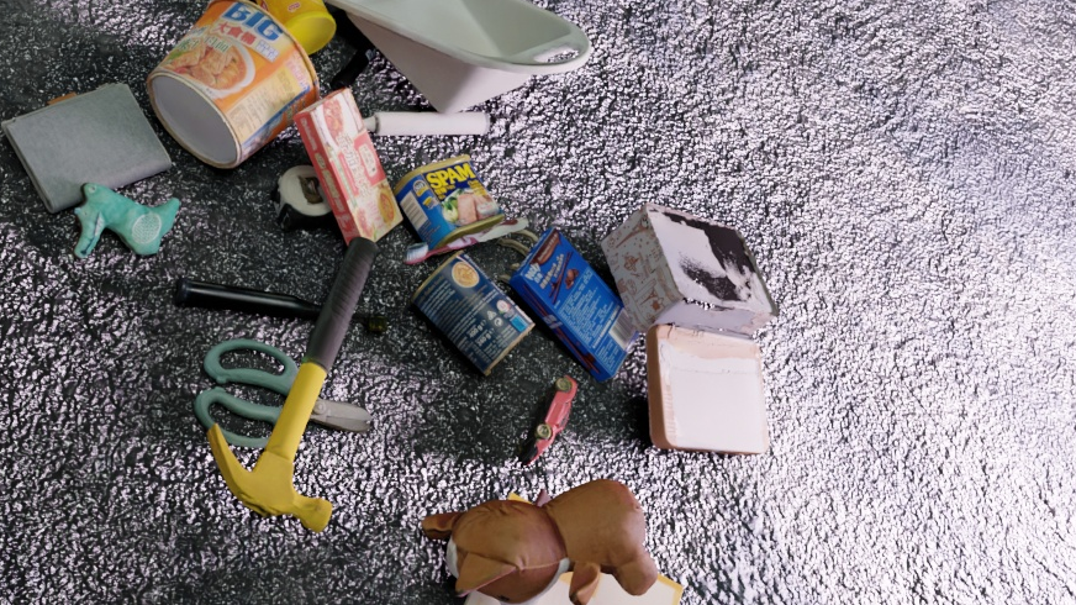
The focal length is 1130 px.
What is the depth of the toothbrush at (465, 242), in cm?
118.5
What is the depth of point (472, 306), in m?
1.132
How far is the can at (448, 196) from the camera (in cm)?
123.0
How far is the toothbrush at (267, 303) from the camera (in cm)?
111.8
